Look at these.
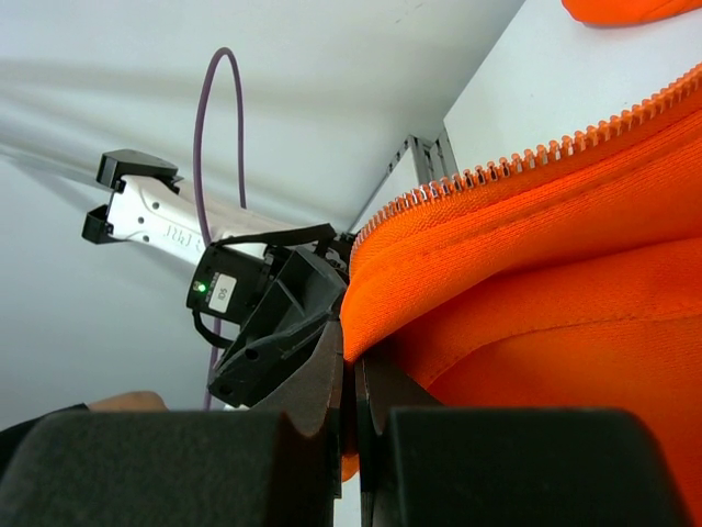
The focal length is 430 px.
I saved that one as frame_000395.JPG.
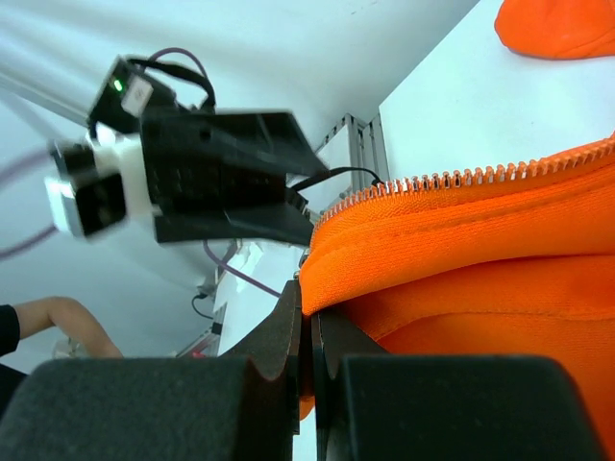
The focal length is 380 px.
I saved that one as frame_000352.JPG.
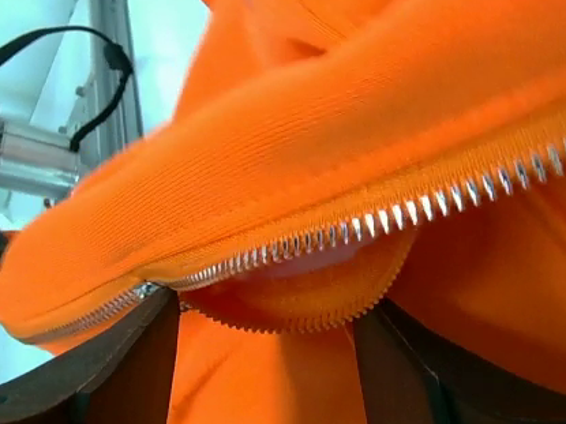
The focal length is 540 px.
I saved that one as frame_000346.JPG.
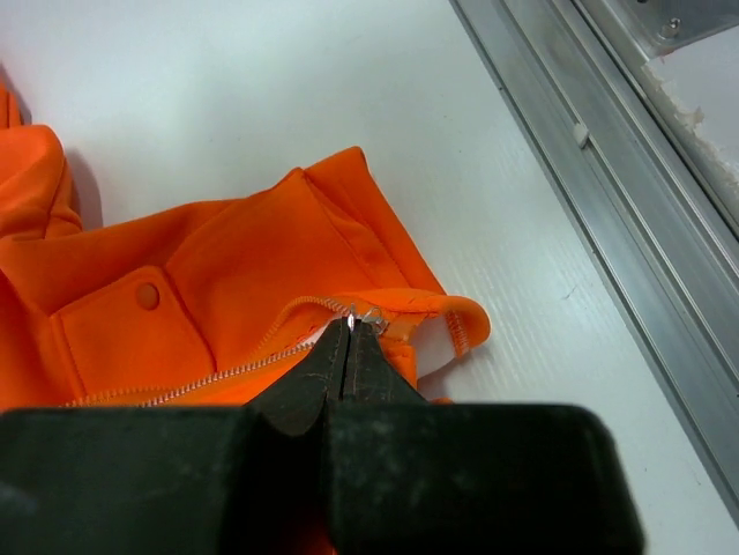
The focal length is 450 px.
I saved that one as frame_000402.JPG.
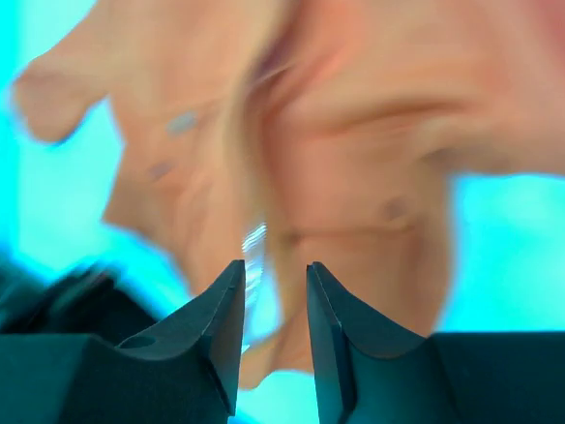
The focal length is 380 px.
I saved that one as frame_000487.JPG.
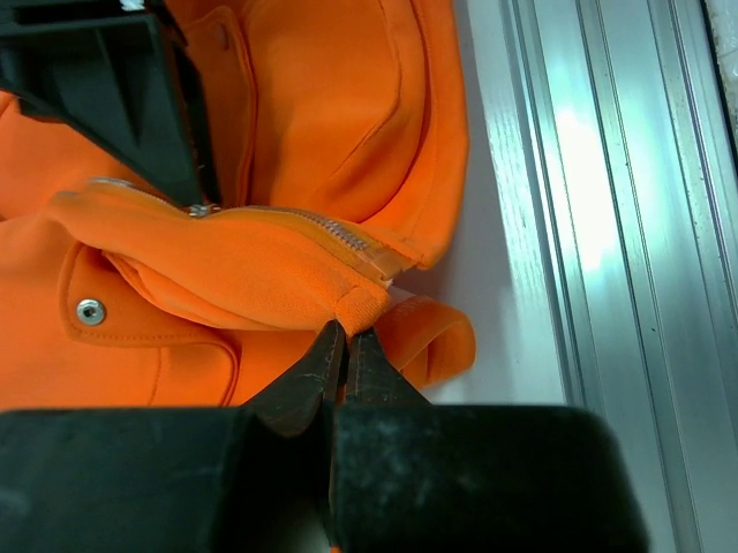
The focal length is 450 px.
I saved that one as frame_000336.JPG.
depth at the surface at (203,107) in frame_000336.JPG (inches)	9
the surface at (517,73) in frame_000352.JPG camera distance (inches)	18
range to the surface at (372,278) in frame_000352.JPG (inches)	4
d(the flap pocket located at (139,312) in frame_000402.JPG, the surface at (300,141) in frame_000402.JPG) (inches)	6
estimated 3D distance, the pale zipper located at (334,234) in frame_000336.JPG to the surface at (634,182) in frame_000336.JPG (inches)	6
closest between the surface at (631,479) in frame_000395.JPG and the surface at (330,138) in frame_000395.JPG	surface at (631,479) in frame_000395.JPG
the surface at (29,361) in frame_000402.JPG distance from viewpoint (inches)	9
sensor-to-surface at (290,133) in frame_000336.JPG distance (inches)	10
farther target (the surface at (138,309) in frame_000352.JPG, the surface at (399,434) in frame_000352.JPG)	surface at (138,309) in frame_000352.JPG
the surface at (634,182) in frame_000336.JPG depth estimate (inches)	8
